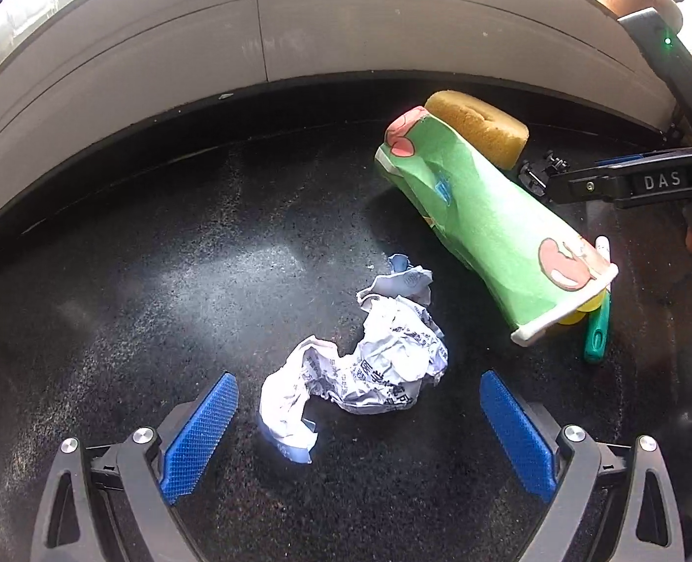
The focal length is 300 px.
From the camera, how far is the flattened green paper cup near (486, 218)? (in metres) About 0.098 m from the camera.
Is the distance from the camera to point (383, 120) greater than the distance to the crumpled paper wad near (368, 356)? Yes.
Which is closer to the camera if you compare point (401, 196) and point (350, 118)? Going with point (401, 196).
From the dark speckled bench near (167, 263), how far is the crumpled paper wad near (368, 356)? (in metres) Looks like 0.133 m.
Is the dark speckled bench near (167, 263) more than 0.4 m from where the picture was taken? No.
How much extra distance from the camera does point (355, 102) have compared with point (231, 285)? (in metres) About 0.060 m.
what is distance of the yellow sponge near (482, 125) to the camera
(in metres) About 0.143 m.
